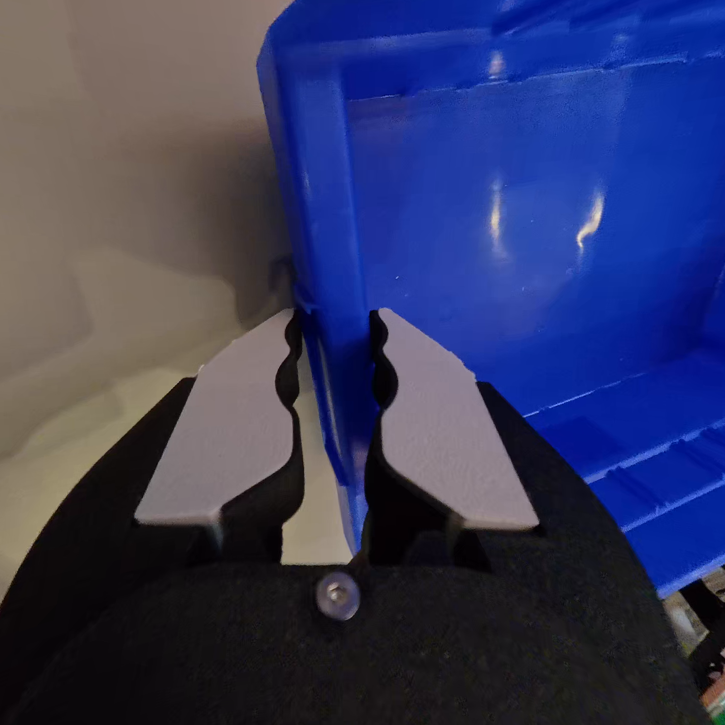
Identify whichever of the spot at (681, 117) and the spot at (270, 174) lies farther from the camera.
the spot at (681, 117)
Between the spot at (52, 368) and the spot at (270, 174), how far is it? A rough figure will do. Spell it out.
four inches
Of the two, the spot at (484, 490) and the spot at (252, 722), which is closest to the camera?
the spot at (252, 722)
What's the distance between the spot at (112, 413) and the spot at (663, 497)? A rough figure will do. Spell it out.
eleven inches
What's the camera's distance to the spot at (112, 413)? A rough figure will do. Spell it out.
six inches
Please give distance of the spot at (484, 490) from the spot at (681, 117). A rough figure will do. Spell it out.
nine inches
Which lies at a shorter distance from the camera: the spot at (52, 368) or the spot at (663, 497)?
the spot at (52, 368)
